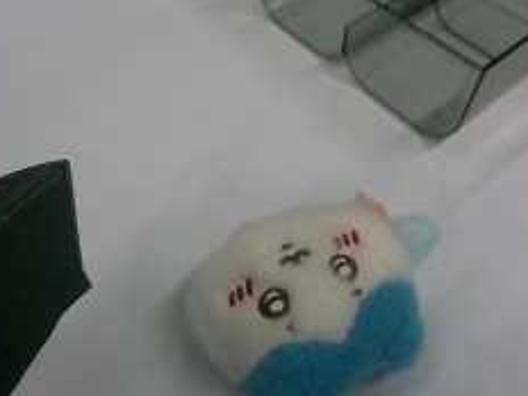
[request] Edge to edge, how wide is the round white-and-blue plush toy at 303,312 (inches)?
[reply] 2.0 inches.
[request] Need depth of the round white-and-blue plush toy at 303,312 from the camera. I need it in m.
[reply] 0.127 meters.
